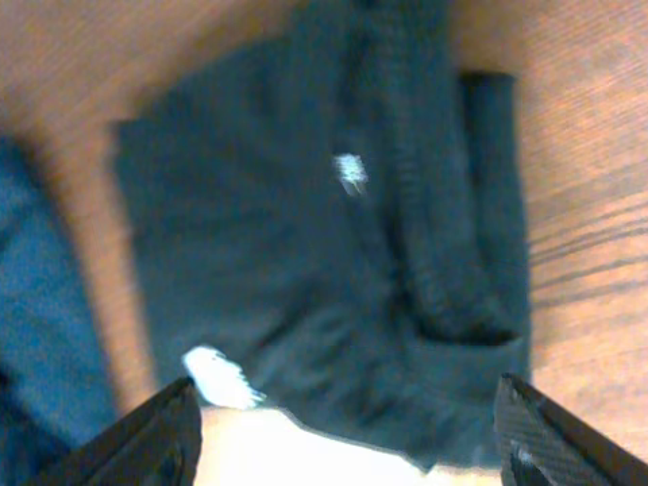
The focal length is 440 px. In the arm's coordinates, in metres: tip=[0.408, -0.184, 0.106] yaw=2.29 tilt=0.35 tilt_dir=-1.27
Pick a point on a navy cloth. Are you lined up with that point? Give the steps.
Navy cloth: pixel (15, 392)
Where the gripper would land: (411, 279)
Error right in the image ≈ -0.244 m
Error up in the image ≈ -0.111 m
Image right, in the arm's axes = (cos(yaw), sin(yaw)) = (cos(2.29), sin(2.29)) = (-0.659, 0.752)
Image up, in the arm's axes = (-sin(yaw), cos(yaw)) = (-0.752, -0.659)
Move = error right × image right + error up × image up = -0.244 × (-0.659, 0.752) + (-0.111) × (-0.752, -0.659) = (0.244, -0.110) m
Goal = tip + move = (0.408, -0.184) + (0.244, -0.110) = (0.652, -0.294) m
Length of the move = √(0.244² + (-0.110)²) = 0.268 m
Lined up (within 0.02 m)? 0.268 ≥ 0.02, so no
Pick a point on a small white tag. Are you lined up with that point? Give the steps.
Small white tag: pixel (216, 373)
Where the gripper would land: (411, 279)
Error right in the image ≈ -0.088 m
Error up in the image ≈ -0.058 m
Image right, in the arm's axes = (cos(yaw), sin(yaw)) = (cos(2.29), sin(2.29)) = (-0.659, 0.752)
Image up, in the arm's axes = (-sin(yaw), cos(yaw)) = (-0.752, -0.659)
Move = error right × image right + error up × image up = -0.088 × (-0.659, 0.752) + (-0.058) × (-0.752, -0.659) = (0.102, -0.028) m
Goal = tip + move = (0.408, -0.184) + (0.102, -0.028) = (0.510, -0.212) m
Length of the move = √(0.102² + (-0.028)²) = 0.106 m
Lined up (within 0.02 m)? 0.106 ≥ 0.02, so no
